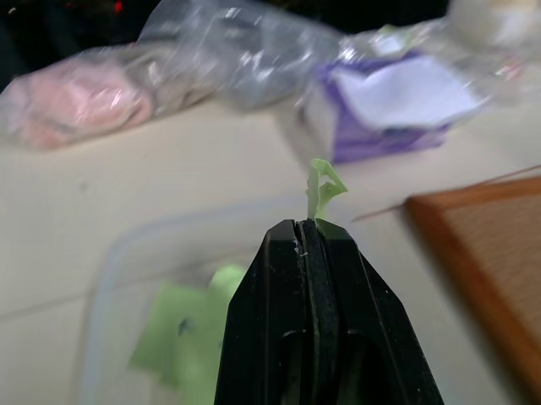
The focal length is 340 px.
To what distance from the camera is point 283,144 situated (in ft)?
1.135

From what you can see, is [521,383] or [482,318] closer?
[521,383]

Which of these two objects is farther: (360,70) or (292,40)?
(292,40)

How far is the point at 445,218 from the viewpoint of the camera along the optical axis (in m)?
0.250

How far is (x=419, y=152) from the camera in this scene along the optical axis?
0.328 metres

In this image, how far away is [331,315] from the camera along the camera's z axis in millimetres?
62

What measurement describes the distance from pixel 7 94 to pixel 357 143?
0.377 metres

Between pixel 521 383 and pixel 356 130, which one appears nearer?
pixel 521 383

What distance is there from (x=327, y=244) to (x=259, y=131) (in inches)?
11.99

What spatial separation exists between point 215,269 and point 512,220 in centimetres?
22.4

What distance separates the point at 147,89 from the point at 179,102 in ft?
0.128

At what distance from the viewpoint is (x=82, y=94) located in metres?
0.364

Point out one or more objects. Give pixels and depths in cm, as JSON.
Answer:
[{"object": "green note", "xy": [322, 190], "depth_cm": 10.5}]

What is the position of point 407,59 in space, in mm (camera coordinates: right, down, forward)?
(135, -143, 325)

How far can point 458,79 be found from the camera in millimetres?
306

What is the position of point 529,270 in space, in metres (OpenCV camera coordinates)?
(0.169, 0.044, 0.214)

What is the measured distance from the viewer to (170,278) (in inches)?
8.89

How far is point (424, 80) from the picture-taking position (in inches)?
11.88
